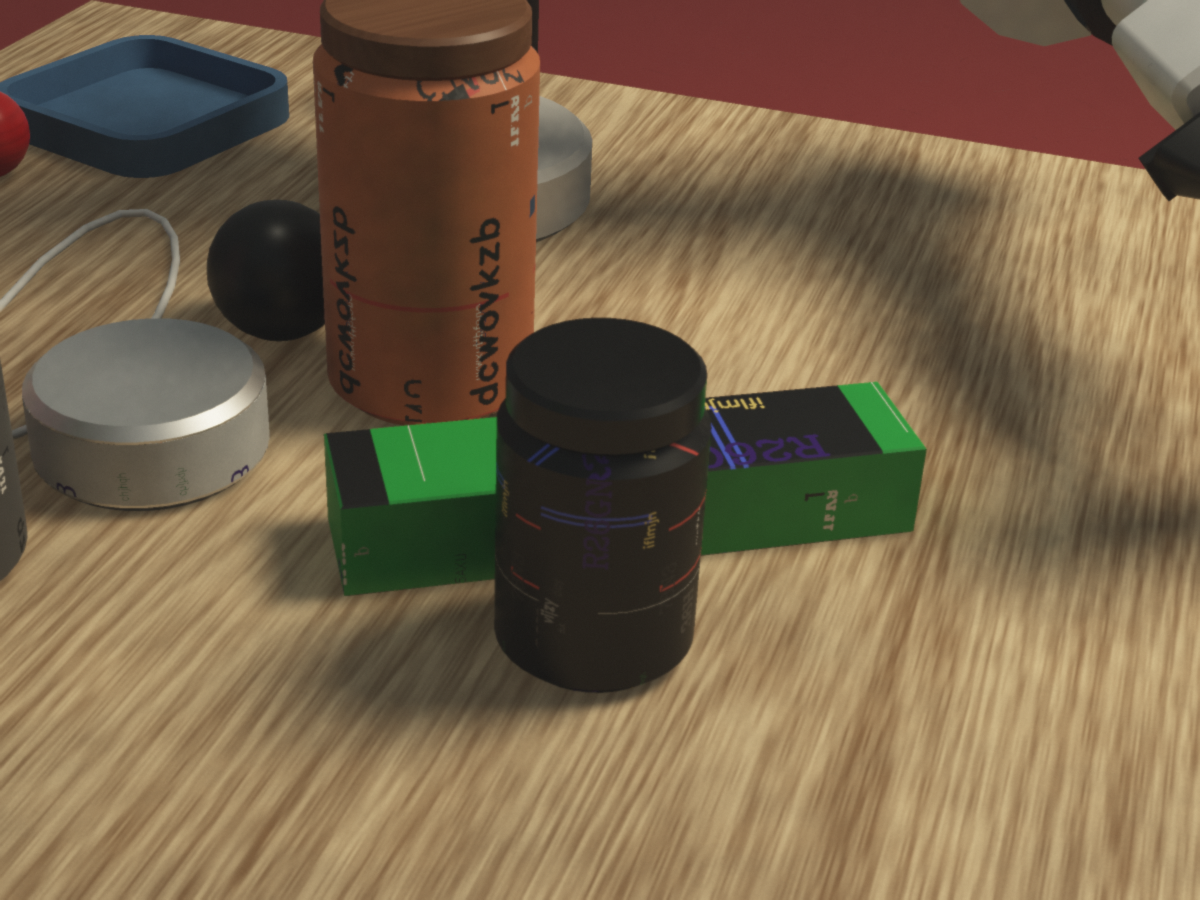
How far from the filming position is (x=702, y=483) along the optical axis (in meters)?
0.54

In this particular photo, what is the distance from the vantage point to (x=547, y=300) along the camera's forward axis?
781 millimetres

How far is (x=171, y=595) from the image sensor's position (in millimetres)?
596

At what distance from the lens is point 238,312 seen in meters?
0.71

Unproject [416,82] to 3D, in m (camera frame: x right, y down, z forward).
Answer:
(-0.062, -0.124, 0.614)

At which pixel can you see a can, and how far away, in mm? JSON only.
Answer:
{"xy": [146, 414], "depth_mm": 623}

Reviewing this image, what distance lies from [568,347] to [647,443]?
4.3cm

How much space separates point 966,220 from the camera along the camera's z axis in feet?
2.84

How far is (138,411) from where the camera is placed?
2.050ft

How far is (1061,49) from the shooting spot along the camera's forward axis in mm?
2886

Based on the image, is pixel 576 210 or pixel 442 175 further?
pixel 576 210

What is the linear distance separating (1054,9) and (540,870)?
44.8cm

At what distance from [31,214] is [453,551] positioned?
13.58 inches

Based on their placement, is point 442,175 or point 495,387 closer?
point 442,175

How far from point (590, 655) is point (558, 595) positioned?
0.02 metres

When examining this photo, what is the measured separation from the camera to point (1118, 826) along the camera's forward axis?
1.713ft

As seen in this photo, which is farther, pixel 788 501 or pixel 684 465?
pixel 788 501

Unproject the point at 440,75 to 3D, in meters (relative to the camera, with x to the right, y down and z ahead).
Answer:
(-0.054, -0.126, 0.612)

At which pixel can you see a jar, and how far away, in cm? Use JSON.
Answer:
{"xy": [426, 201], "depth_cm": 63.3}
